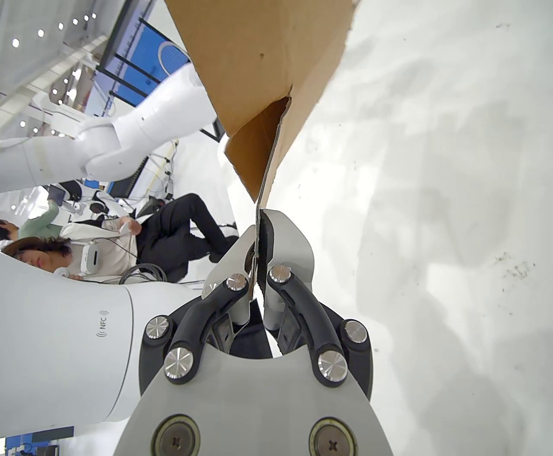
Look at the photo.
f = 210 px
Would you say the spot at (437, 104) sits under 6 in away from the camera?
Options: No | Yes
No
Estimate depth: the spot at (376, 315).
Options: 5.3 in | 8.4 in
8.4 in
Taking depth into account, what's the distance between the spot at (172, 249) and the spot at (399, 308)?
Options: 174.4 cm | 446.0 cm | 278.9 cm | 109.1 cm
109.1 cm
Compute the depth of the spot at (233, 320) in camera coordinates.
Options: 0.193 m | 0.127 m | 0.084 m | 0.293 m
0.084 m
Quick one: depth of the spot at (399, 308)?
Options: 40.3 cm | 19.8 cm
19.8 cm
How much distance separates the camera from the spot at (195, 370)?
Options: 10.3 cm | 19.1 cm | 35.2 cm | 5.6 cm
5.6 cm
